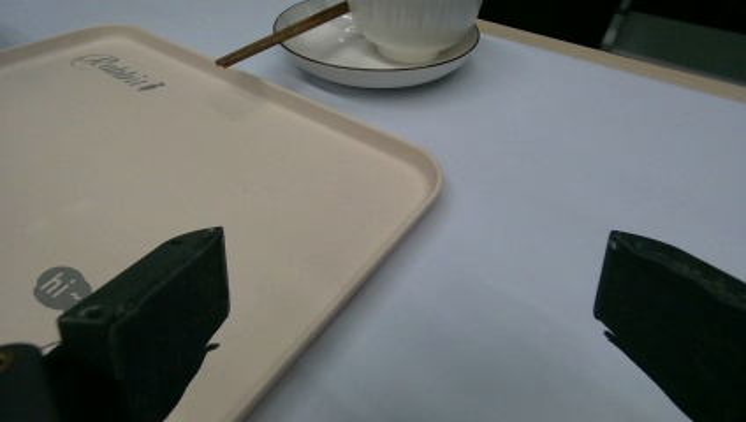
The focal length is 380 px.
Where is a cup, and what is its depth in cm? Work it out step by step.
Location: (412, 29)
Opposite edges: (361, 32), (467, 32)
Apparent span = 467 − 361 = 106 px
Actual span ≈ 8.6 cm
Depth = focal length × actual span ÷ apparent span = 380 × 8.6 ÷ 106 = 30.8 cm
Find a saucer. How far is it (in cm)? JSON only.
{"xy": [329, 50], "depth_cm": 35.1}
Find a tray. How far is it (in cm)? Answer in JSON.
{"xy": [159, 146], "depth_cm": 25.4}
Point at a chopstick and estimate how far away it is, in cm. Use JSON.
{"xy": [241, 57], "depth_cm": 29.1}
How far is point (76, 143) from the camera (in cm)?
25.6
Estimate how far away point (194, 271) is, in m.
0.073
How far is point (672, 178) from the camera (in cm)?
24.5
